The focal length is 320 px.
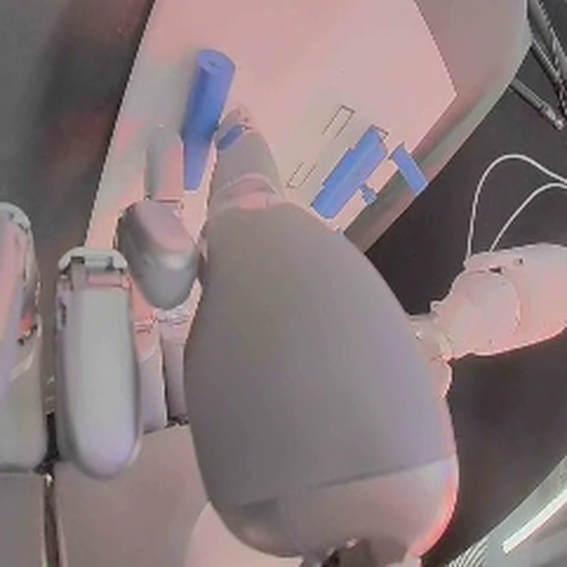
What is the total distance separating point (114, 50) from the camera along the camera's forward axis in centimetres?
7.9

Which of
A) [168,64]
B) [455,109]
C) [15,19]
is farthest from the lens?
[455,109]

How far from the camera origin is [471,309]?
1.244 ft

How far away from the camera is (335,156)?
8.00 inches

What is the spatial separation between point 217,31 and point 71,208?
0.281 ft

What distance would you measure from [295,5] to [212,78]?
1.82 inches

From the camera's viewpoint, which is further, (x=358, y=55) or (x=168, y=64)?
(x=358, y=55)

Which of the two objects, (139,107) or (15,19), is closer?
(15,19)

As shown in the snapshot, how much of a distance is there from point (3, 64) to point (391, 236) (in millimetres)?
922

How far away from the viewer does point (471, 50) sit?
27.8 cm

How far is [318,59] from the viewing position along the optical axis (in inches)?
5.57

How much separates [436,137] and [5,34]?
0.510 m

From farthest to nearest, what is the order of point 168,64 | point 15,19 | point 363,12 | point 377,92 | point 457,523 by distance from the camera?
point 457,523
point 377,92
point 363,12
point 168,64
point 15,19

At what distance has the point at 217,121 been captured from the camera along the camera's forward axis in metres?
0.109

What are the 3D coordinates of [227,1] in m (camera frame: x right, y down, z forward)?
(-0.016, -0.075, 0.088)

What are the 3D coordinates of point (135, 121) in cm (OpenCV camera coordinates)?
(-5.3, -4.8, 10.1)

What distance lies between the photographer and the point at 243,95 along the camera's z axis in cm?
12.7

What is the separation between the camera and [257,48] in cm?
11.3

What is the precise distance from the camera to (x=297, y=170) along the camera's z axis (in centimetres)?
19.5

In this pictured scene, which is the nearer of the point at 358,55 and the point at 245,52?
the point at 245,52

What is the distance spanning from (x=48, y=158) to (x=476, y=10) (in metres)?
0.332

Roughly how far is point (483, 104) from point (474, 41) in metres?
0.334

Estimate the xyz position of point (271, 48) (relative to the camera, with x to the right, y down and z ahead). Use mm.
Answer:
(-2, -77, 117)
